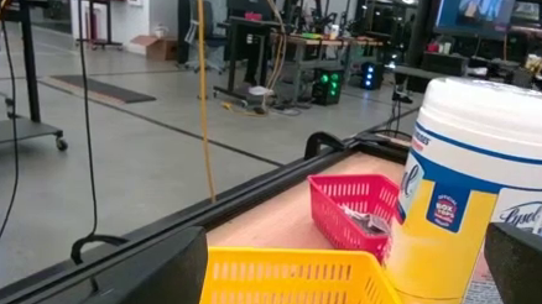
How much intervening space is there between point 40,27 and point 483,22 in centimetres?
571.3

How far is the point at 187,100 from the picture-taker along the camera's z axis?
144.47 inches

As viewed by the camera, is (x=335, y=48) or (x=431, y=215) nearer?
(x=431, y=215)

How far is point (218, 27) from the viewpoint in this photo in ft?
13.15

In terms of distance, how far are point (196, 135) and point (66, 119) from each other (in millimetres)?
939

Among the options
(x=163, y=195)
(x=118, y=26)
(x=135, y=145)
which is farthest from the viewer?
(x=118, y=26)

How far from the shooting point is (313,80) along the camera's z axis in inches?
161.82

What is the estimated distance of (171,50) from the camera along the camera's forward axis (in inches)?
196.17

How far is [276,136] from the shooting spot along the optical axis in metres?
3.00

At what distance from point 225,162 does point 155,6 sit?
3.11m

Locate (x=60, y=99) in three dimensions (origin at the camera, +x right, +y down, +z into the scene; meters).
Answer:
(-1.702, -0.422, 3.414)

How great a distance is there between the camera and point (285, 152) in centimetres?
269.6

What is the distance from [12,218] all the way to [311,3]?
3423 mm

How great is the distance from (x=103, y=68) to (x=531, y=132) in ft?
14.76

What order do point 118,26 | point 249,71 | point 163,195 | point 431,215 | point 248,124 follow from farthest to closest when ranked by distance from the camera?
point 118,26 > point 249,71 > point 248,124 > point 163,195 > point 431,215

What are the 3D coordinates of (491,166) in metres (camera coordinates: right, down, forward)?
(0.144, 0.009, 0.249)

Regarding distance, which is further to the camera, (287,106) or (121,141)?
(287,106)

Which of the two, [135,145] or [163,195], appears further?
[135,145]

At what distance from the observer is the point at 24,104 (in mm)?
2959

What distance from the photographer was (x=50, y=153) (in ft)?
7.85

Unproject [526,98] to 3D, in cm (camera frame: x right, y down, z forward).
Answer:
(16.4, -3.5, 24.4)

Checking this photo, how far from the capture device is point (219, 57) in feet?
15.18

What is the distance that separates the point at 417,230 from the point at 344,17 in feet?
14.30
